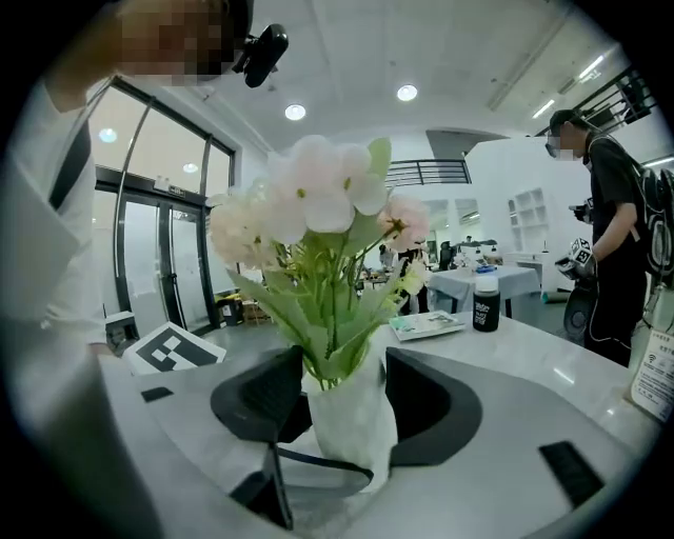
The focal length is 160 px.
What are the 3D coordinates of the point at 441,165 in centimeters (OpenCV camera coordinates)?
(297.6, -315.2, 374.4)

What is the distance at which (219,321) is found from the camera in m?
2.824

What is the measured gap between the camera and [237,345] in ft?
6.693

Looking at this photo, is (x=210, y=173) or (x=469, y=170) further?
(x=469, y=170)

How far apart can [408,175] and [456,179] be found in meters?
1.532

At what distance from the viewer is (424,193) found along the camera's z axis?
12.538ft

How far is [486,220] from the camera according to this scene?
316.2 cm

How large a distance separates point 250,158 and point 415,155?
4.840 meters

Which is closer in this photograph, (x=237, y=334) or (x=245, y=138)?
(x=237, y=334)

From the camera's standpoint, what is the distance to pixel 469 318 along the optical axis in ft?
1.554

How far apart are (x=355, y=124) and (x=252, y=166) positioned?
3.361m

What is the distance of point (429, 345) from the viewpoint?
0.386 metres

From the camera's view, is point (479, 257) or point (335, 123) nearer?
point (479, 257)

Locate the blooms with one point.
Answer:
(316,211)

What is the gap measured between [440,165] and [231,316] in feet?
21.960

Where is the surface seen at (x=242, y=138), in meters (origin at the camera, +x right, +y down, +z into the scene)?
(-2.712, -3.676, 3.189)

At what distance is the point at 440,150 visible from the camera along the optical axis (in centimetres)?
377.1

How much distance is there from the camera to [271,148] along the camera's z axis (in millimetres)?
3947
